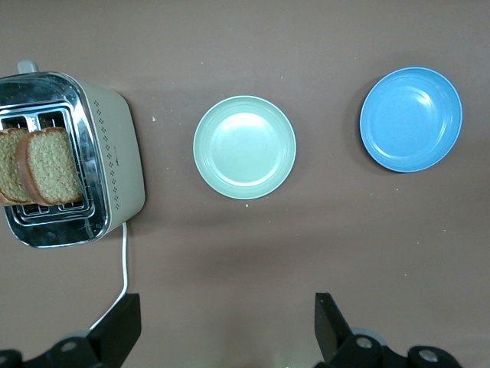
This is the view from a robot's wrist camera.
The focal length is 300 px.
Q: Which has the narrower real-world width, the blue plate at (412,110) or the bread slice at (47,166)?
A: bread slice
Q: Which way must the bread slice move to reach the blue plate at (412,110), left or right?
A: right
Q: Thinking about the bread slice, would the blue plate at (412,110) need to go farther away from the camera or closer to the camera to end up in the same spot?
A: closer
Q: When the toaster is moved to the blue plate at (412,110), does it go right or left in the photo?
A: right
